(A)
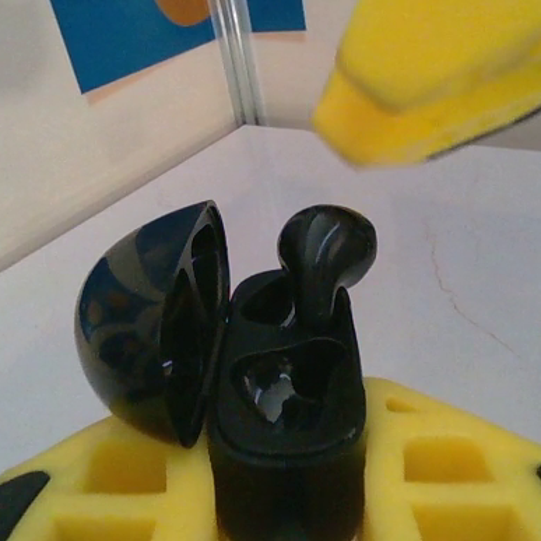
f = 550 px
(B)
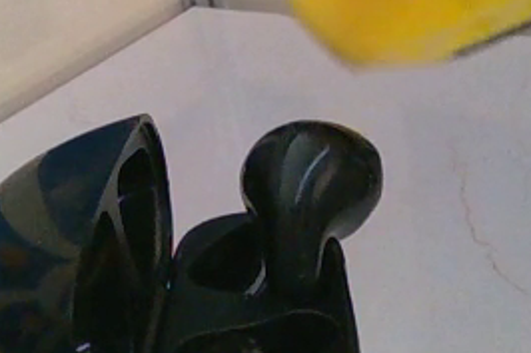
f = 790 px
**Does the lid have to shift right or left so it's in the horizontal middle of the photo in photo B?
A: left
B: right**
B: right

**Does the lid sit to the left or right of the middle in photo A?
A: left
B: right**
A: left

